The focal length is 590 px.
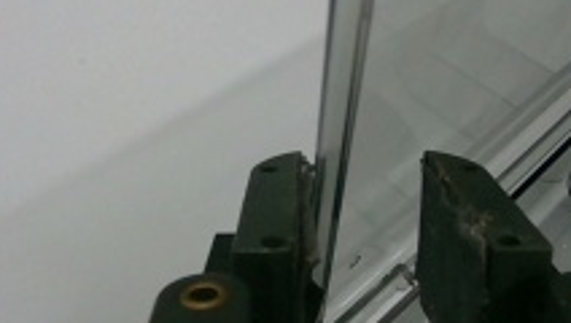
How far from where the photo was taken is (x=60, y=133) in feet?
0.75

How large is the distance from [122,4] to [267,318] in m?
0.24

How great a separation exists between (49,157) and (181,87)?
0.06 metres

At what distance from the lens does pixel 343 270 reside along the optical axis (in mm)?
104

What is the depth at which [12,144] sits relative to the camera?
225 mm

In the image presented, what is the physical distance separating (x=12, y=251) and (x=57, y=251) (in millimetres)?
15

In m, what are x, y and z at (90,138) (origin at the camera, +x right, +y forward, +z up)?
(-0.074, 0.227, 0.009)

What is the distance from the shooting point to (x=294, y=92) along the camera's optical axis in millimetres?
246

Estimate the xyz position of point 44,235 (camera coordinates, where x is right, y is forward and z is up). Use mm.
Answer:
(-79, 198, -25)

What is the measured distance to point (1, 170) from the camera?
0.709 feet

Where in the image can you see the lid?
(502, 12)

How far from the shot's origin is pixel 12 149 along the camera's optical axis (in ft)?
0.73

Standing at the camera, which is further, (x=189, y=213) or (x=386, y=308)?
(x=189, y=213)

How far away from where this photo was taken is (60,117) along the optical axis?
23.4 cm

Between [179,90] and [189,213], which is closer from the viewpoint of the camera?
[189,213]

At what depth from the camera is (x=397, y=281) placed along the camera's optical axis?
0.423ft

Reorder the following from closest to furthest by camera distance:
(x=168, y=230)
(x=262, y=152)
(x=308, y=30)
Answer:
(x=168, y=230)
(x=262, y=152)
(x=308, y=30)

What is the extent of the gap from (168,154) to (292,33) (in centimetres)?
9.0
